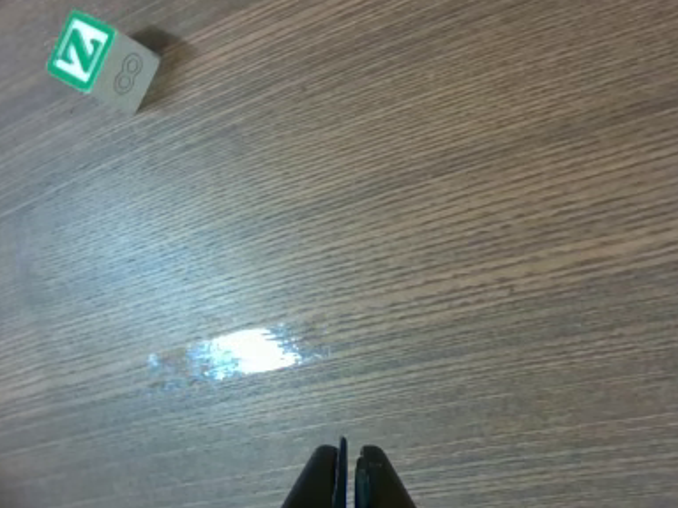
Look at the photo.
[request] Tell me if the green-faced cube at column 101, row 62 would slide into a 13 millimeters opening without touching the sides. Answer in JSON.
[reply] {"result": false}
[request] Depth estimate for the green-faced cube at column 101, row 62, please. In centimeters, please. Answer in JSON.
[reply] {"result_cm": 24.7}
